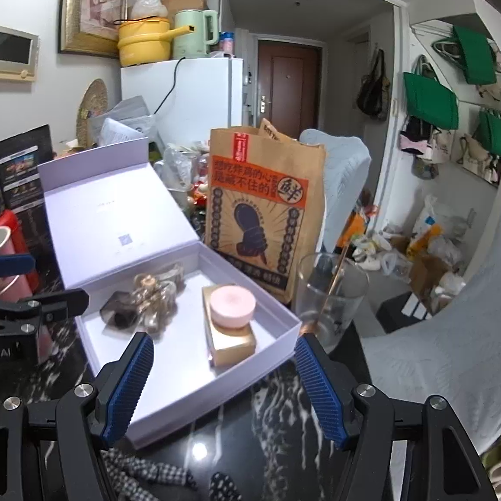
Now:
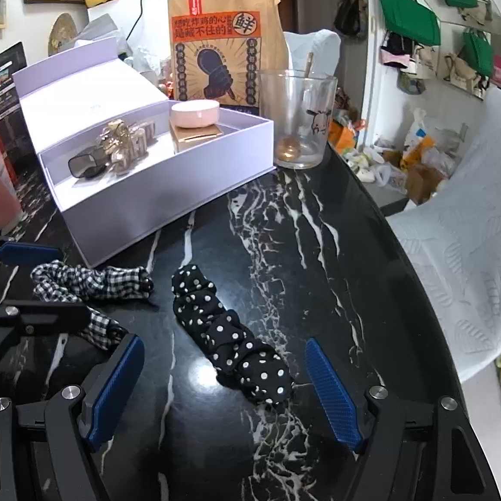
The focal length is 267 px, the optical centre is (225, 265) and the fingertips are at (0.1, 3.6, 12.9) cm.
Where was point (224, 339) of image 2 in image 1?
out of view
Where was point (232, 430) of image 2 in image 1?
out of view
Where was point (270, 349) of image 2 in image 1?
out of view
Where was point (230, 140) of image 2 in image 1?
[262, 353]
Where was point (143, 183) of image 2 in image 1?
[186, 402]
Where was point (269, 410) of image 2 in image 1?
out of view
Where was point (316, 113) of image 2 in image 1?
[342, 322]
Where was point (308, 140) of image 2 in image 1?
[328, 324]
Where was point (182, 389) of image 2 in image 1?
out of view
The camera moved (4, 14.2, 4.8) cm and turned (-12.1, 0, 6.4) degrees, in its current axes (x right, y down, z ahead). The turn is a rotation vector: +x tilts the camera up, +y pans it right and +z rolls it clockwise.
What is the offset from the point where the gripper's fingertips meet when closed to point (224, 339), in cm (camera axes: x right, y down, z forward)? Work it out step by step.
Match in image 1: out of view, so can't triangulate
Estimated depth ≈ 12.8 cm
Right of the camera = (x - centre x) · depth / focal length = (224 - 225) · 12.8 / 267 = 0.0 cm
Down from the camera = (y - centre y) · depth / focal length = (339 - 265) · 12.8 / 267 = 3.5 cm
Offset = (right, down, depth) - fingertips = (0.0, 3.5, 12.8) - (0.1, 3.6, 12.9) = (-0.1, -0.1, -0.1) cm
Would closing now pinch that exact spot? yes
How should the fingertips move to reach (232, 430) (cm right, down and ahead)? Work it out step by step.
Match in image 1: out of view, so can't triangulate
Estimated depth ≈ 11.7 cm
Right of the camera ≈ 0.4 cm
Down from the camera ≈ 8.4 cm
Offset = (right, down, depth) - fingertips = (0.4, 8.4, 11.7) - (0.1, 3.6, 12.9) = (0.3, 4.8, -1.2) cm
Would closing now pinch that exact spot? no
